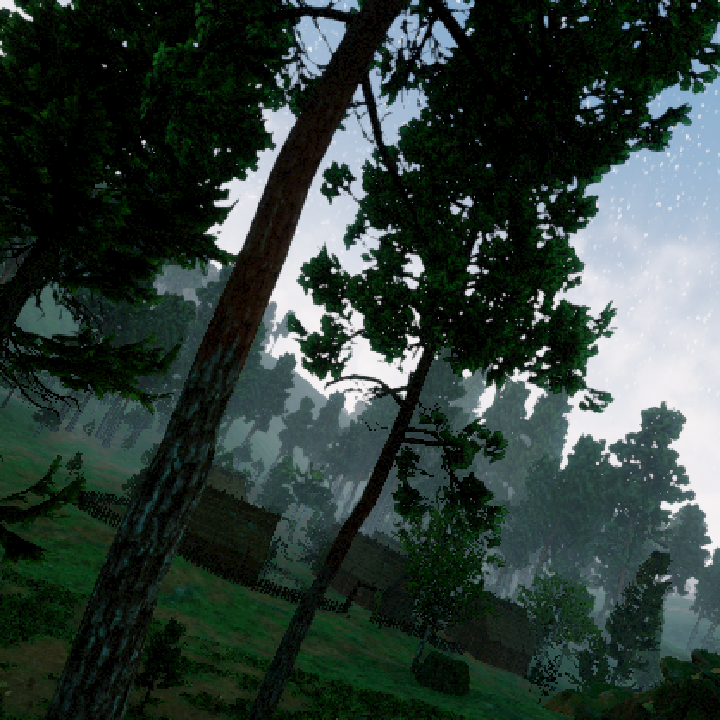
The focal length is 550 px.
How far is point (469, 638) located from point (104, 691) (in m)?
76.5

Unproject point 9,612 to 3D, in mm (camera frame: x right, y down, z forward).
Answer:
(-17313, 12476, 26166)

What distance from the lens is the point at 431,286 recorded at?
15.6 m

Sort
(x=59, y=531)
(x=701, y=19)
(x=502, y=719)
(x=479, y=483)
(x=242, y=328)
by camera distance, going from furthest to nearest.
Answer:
1. (x=59, y=531)
2. (x=502, y=719)
3. (x=479, y=483)
4. (x=701, y=19)
5. (x=242, y=328)

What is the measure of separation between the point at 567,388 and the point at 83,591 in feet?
104

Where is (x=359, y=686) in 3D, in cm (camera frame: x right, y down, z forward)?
(-9, 2089, 3441)

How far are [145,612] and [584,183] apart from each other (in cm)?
1552

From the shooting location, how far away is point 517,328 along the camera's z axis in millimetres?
17154

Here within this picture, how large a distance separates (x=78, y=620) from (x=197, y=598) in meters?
14.1

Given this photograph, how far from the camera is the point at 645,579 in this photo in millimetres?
79757

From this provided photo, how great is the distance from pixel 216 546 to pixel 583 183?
56.2 meters

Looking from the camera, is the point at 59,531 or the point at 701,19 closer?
the point at 701,19

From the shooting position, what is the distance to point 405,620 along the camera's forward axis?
67985 mm

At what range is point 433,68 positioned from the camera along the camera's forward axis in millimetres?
19982

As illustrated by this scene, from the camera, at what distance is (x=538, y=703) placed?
60.6m

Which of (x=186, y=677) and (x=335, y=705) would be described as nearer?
(x=186, y=677)

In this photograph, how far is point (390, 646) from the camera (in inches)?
2088

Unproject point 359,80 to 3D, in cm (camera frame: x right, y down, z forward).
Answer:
(-4, -571, 1153)

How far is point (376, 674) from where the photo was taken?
39956 millimetres

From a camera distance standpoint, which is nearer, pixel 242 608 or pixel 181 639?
pixel 181 639

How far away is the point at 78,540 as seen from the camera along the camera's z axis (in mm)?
41478

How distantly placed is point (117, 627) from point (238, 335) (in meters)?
4.73

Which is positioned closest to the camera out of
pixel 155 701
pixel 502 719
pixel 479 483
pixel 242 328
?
pixel 242 328
